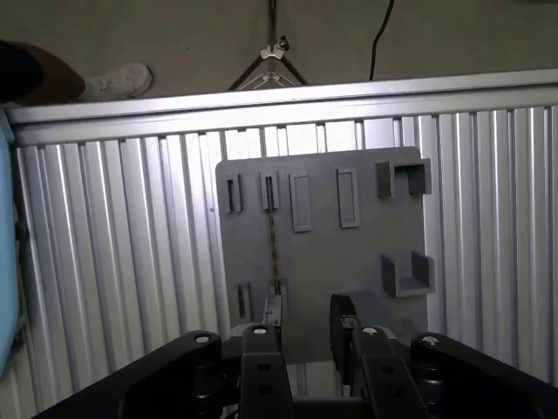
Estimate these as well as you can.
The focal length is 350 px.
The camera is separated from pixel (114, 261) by 35.0cm.
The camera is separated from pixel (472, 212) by 36.0cm.
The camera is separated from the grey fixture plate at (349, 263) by 35.2cm.
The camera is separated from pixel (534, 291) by 37.0cm.
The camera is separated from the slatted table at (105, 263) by 34.9cm.
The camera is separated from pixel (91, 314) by 35.3cm.
